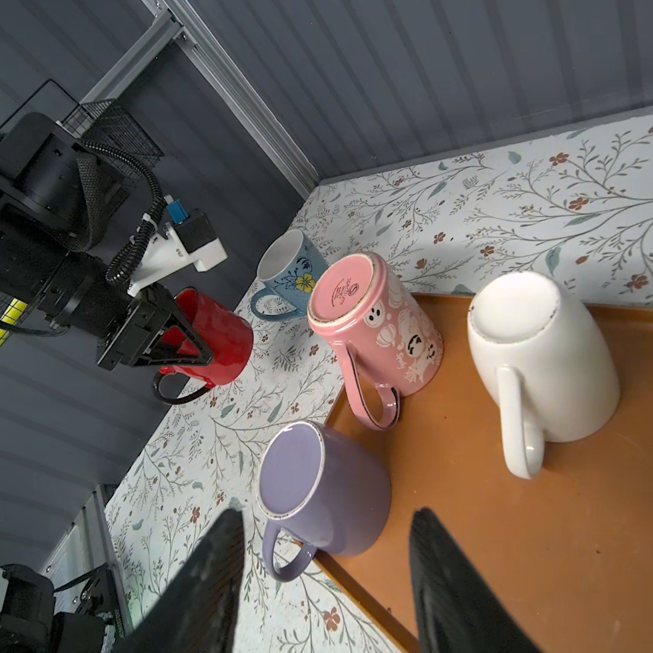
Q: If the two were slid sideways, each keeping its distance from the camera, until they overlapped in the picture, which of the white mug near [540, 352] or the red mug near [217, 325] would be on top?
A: The white mug.
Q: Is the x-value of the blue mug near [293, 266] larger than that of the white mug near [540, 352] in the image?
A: No.
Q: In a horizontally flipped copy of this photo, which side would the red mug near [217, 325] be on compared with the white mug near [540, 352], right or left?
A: Right.
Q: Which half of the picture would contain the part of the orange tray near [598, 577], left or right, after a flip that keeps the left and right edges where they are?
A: Right.
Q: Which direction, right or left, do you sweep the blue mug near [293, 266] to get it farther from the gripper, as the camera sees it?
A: Left.
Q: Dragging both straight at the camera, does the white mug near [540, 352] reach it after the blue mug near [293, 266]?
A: No.
